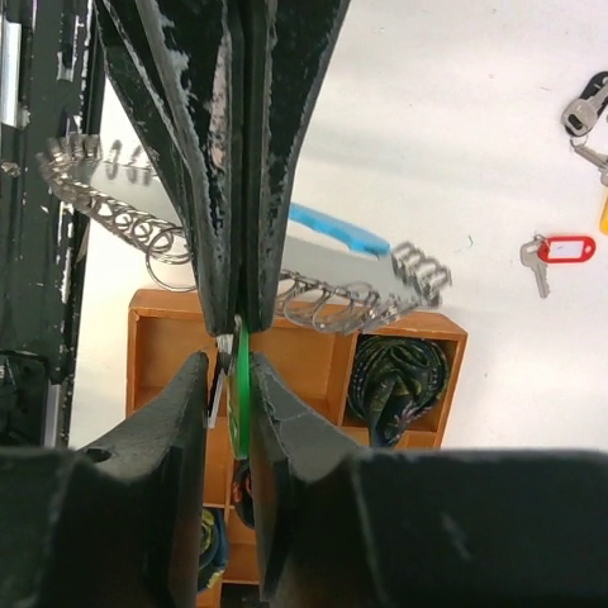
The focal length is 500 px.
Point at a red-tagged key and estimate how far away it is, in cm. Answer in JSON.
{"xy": [556, 250], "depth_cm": 40.7}
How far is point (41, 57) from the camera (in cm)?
35.2
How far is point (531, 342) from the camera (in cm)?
43.4
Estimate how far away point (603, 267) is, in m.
0.414
